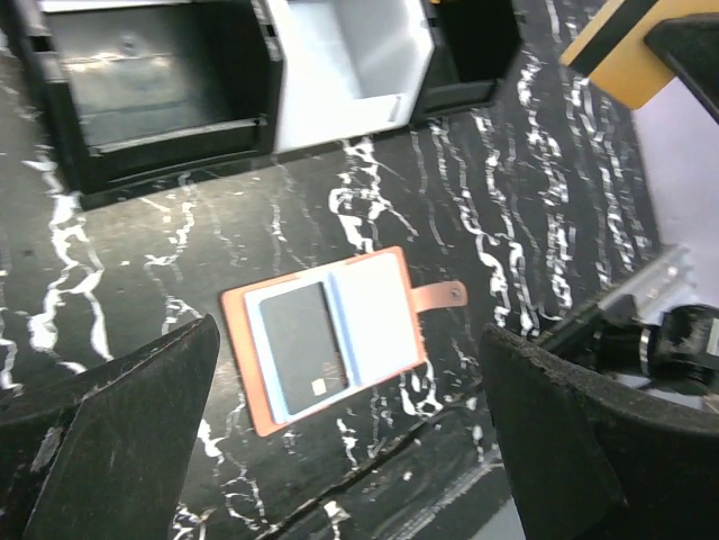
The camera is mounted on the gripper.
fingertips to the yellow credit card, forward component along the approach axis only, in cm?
The yellow credit card: 15.2cm.
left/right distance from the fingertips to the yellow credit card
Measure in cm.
That's 13.5cm right.
